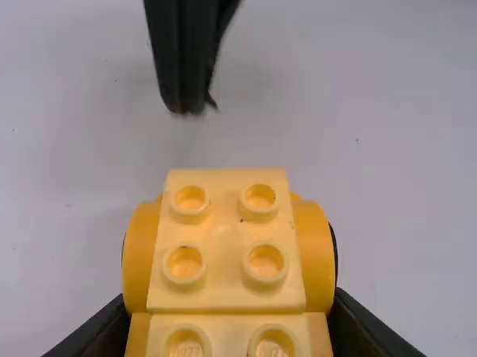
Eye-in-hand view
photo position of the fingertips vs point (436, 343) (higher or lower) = higher
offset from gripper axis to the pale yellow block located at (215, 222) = 0.4 centimeters left, 3.2 centimeters up
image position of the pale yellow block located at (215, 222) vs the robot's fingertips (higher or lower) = higher
